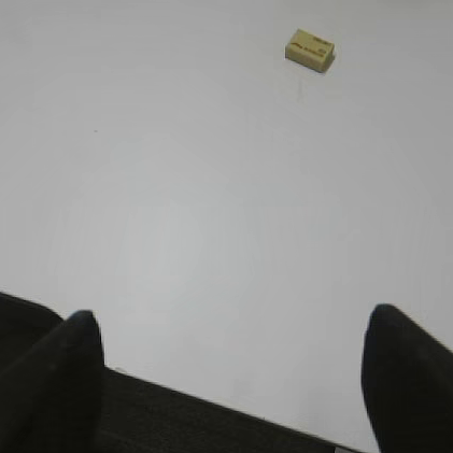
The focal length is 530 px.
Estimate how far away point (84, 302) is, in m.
0.33
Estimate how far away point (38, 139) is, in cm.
37.4
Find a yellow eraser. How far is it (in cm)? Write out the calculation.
Position in the image: (314, 53)
Edge pixels: (289, 42), (331, 60)
Size in pixels = sqrt((331 - 289)^2 + (60 - 42)^2) = 46 px
True size: about 3.5 cm
Depth = focal length * true size / size in pixels = 530 * 3.5 / 46 = 40.3 cm
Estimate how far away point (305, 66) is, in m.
0.40
